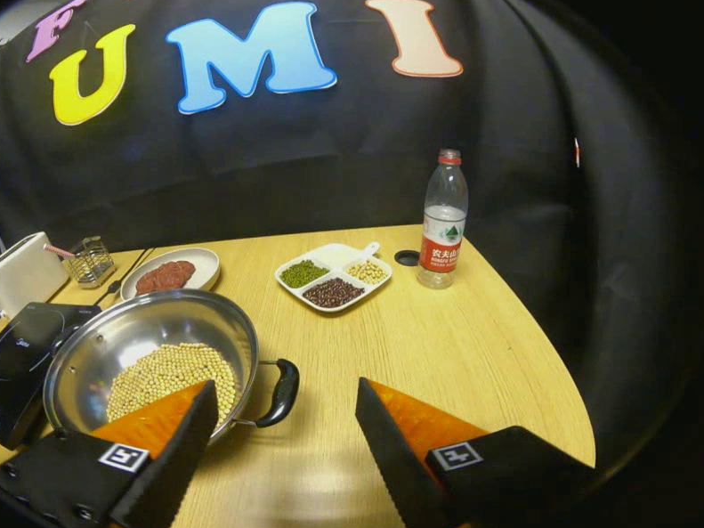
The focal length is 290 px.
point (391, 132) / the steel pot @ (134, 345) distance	65.8 cm
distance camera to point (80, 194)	51.2 cm
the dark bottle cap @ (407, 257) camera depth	54.1 cm
